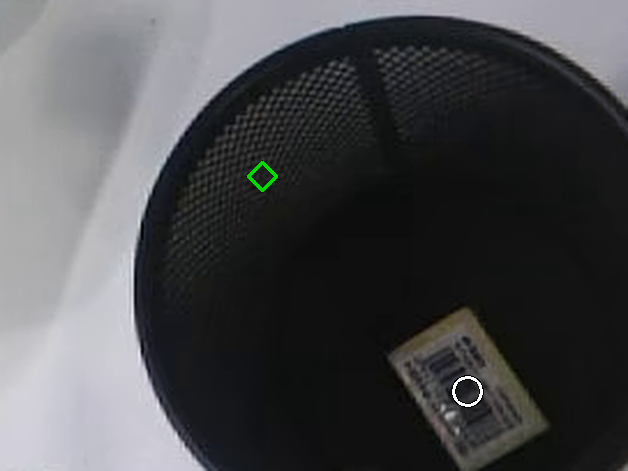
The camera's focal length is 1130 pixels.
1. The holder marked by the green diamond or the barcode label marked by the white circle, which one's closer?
the holder
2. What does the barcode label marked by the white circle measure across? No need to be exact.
2 cm
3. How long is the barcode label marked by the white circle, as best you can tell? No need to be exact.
3 cm
